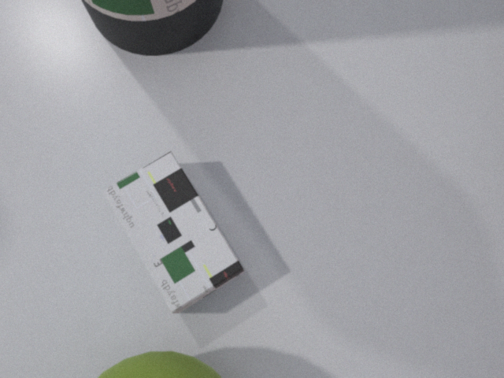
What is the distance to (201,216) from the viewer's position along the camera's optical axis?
0.274 metres

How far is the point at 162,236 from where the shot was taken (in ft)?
0.890

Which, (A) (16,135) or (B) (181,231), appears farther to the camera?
(A) (16,135)

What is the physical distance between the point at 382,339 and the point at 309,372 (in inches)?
1.73

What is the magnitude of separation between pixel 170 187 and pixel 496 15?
0.235 meters

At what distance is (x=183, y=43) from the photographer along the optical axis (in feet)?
1.046

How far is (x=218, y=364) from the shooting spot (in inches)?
11.05

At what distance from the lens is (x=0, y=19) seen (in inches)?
12.99

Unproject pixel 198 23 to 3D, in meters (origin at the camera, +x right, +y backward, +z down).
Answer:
(-0.032, -0.310, -0.099)

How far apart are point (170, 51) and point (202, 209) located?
11.0cm

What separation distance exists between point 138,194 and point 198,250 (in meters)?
0.045

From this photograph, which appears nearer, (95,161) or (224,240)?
(224,240)

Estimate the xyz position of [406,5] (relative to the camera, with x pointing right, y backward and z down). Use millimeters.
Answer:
(99, -332, -118)

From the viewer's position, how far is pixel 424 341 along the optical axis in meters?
0.283

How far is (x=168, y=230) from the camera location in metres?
0.272

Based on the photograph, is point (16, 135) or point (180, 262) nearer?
point (180, 262)

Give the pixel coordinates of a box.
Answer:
[173,232]

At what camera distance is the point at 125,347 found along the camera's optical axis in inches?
11.13
